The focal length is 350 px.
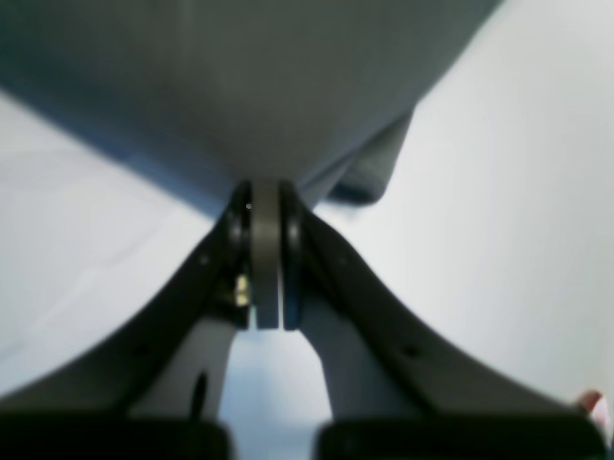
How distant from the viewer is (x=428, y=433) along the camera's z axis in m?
0.039

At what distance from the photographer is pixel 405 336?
0.062 m

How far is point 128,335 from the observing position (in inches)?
2.26

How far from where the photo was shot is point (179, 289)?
0.229ft

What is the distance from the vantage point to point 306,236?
9.1 cm

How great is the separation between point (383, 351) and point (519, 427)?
21 millimetres

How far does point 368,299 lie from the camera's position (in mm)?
71

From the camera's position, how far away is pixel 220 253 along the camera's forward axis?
0.082 metres

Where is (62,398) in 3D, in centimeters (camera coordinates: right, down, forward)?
(-3.3, 2.3, 4.4)

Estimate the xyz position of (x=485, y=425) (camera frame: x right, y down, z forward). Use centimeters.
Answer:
(1.9, 2.1, 4.0)

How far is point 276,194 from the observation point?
0.101 metres

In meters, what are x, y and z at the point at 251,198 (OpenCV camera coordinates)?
(-0.016, -0.009, 0.100)

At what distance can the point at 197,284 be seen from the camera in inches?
2.83
